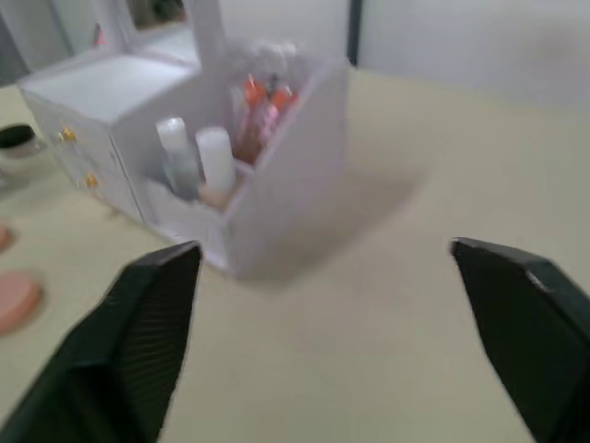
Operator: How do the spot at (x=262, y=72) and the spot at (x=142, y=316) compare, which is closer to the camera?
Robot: The spot at (x=142, y=316)
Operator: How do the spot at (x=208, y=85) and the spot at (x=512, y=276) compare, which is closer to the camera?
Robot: The spot at (x=512, y=276)
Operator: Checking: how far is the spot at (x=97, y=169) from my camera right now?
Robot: 338 millimeters
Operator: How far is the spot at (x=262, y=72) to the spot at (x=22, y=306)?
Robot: 299 millimeters
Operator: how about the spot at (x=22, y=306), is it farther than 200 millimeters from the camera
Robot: Yes
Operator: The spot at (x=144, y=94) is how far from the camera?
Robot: 326 millimeters
